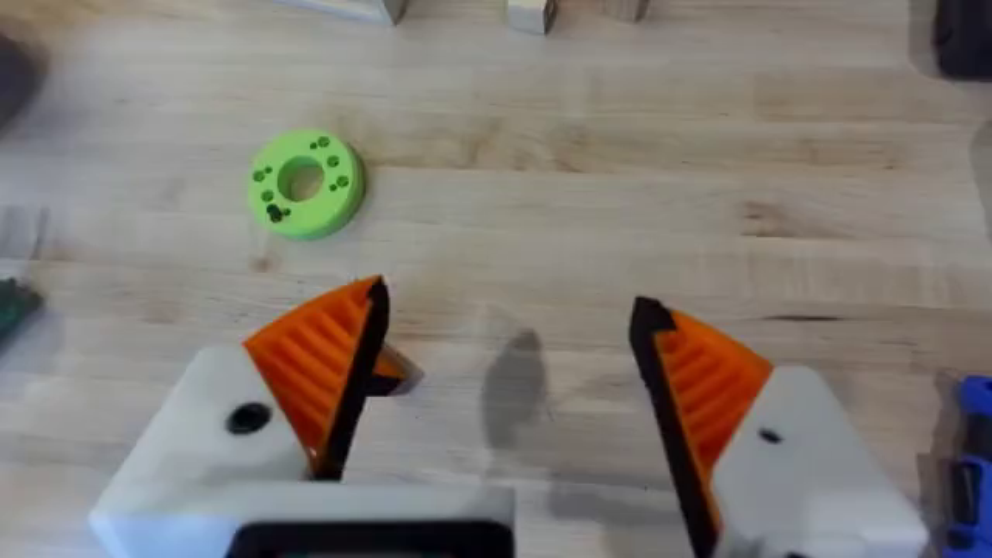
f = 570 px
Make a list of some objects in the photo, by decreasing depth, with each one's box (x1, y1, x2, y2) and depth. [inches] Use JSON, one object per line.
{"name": "green plastic ring", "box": [248, 130, 364, 239], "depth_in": 17.0}
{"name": "black plastic object", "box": [952, 462, 983, 525], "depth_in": 13.6}

